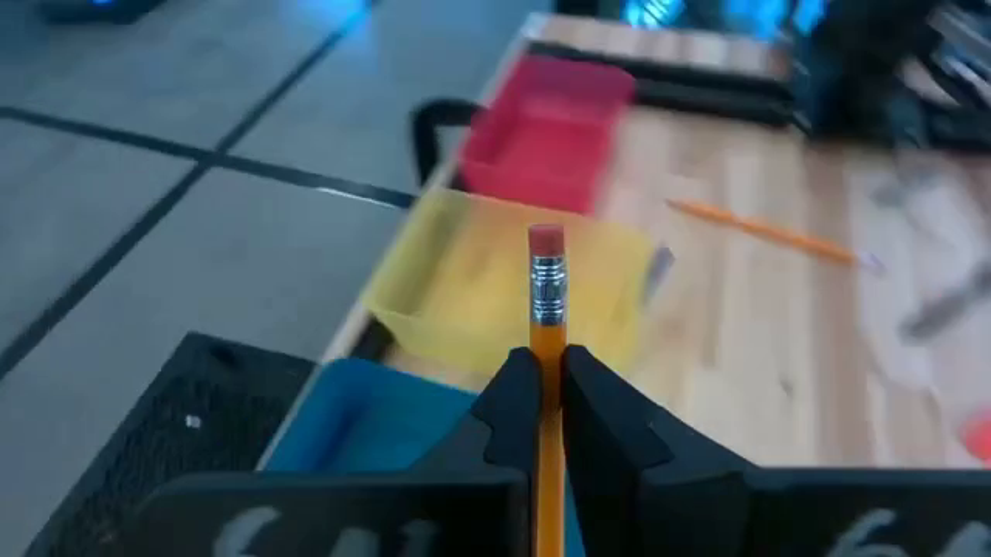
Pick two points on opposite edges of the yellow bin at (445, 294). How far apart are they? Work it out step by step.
True size ≈ 19.6 cm
Edges: (379, 265), (639, 315)
Apparent size = √((639 - 379)² + (315 - 265)²) = 265 px
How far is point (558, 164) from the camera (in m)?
0.53
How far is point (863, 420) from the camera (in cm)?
35.6
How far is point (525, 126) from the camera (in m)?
0.56
